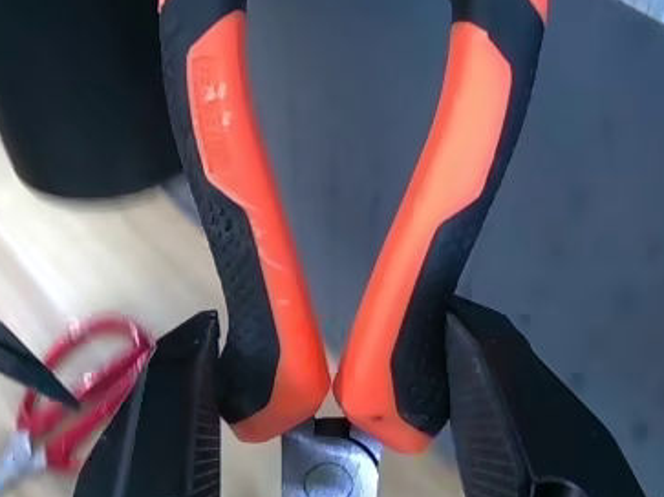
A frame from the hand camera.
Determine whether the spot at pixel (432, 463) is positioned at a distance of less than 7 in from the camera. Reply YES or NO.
NO
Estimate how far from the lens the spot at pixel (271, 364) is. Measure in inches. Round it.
~4 in
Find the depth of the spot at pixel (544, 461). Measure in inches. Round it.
~3 in
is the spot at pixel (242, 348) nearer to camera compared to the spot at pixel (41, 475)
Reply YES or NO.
YES
